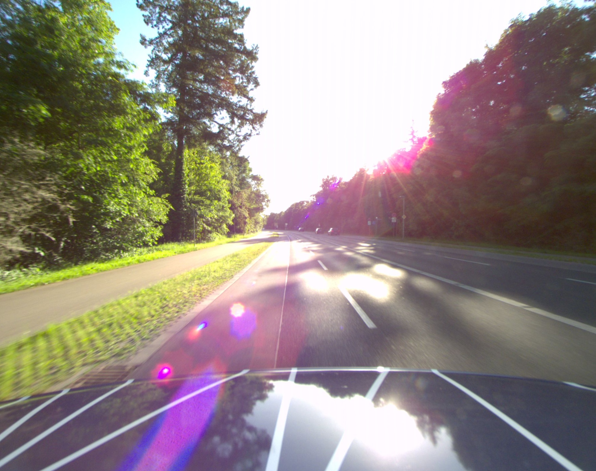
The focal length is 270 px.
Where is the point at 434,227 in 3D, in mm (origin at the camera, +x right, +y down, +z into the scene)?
(15404, -886, 31107)

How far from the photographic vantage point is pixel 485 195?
71.8 ft

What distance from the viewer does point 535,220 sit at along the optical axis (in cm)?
1793

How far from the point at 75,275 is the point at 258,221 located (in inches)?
2581

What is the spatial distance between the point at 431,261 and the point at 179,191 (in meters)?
19.6

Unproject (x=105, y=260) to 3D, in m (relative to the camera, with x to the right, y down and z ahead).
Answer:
(-8.97, 1.15, 12.60)

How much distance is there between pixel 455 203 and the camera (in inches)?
935

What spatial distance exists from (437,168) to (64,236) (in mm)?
26122

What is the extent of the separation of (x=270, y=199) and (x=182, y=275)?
60.1 metres

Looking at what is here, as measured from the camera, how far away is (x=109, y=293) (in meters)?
7.29

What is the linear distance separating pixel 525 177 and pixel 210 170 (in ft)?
99.0

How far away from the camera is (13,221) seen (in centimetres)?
715

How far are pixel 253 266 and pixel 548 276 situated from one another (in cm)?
1036

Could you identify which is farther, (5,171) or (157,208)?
(157,208)

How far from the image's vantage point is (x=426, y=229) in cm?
3303

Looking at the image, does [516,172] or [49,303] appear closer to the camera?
[49,303]

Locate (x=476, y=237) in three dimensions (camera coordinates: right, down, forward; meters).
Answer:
(16.21, 0.20, 25.08)

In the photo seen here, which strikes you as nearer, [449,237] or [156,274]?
[156,274]

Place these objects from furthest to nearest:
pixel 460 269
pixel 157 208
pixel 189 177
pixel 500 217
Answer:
1. pixel 189 177
2. pixel 500 217
3. pixel 157 208
4. pixel 460 269

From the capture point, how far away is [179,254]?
1685cm

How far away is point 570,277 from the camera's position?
8.08 meters

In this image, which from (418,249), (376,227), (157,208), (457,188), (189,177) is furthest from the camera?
(376,227)

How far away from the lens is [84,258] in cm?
1232
